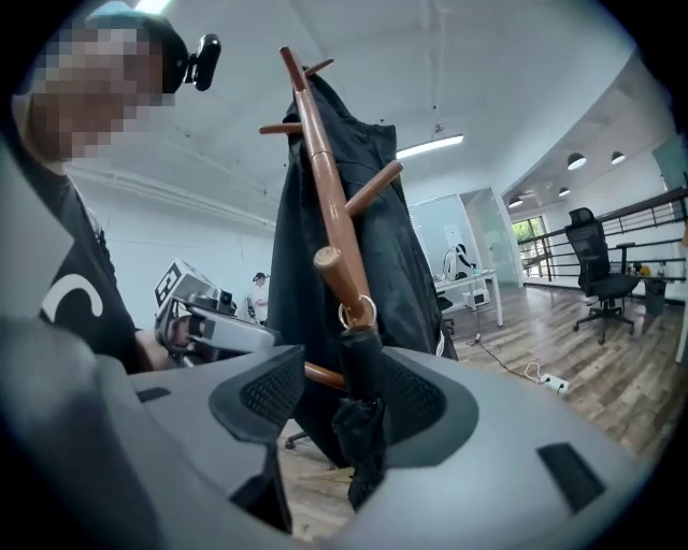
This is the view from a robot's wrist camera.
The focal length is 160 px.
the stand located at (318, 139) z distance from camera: 18.7 cm
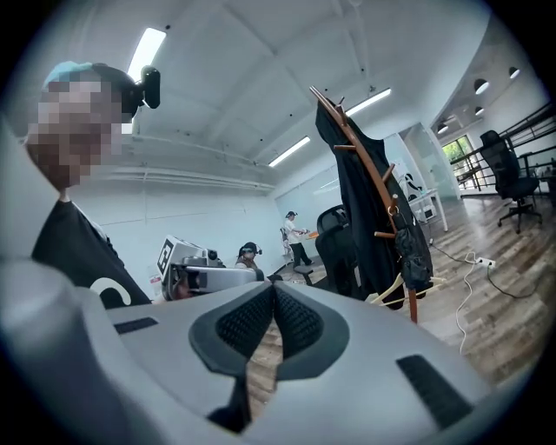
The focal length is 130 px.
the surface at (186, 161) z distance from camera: 254.7 cm
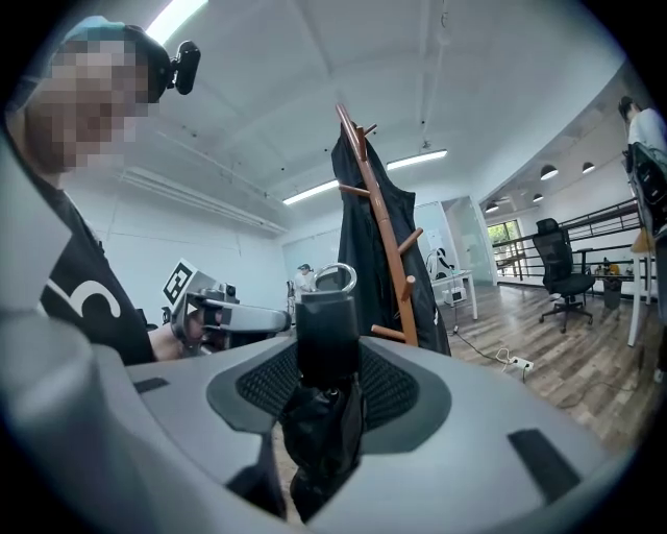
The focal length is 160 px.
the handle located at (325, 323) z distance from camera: 9.2 cm
